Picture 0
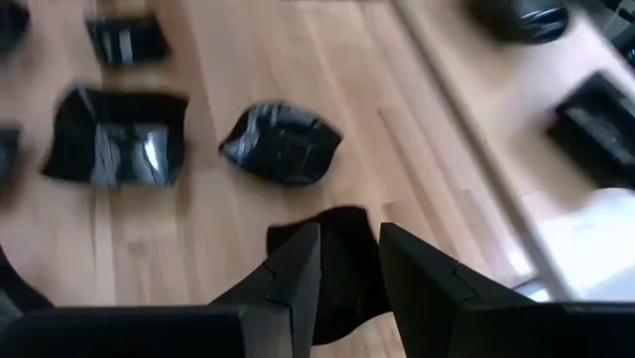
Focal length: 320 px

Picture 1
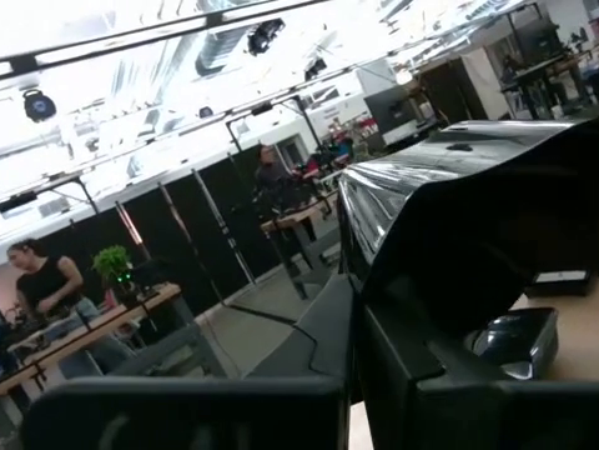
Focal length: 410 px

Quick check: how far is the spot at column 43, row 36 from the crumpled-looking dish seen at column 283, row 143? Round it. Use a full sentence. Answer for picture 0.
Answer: A string stretched from the spot at column 43, row 36 to the crumpled-looking dish seen at column 283, row 143 would measure 0.24 meters.
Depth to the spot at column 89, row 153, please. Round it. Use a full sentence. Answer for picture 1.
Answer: The spot at column 89, row 153 appears at a camera distance of 4.46 meters.
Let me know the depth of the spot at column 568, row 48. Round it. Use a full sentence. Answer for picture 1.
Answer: The spot at column 568, row 48 is at a depth of 3.76 meters.
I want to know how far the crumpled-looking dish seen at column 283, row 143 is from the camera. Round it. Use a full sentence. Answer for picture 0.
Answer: The depth at the crumpled-looking dish seen at column 283, row 143 is 0.28 meters.
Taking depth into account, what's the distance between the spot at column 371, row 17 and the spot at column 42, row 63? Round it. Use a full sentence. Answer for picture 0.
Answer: The Euclidean distance from the spot at column 371, row 17 to the spot at column 42, row 63 measures 0.37 meters.
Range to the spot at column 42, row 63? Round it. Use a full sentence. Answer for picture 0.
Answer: Looking through the camera, the spot at column 42, row 63 is about 0.28 meters away.
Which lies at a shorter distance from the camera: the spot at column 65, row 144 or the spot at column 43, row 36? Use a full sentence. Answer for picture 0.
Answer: Of the spot at column 43, row 36 and the spot at column 65, row 144, the one nearer the lens is the spot at column 65, row 144.
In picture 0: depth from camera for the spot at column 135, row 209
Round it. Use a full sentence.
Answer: The picture puts the spot at column 135, row 209 at a depth of 0.25 meters.
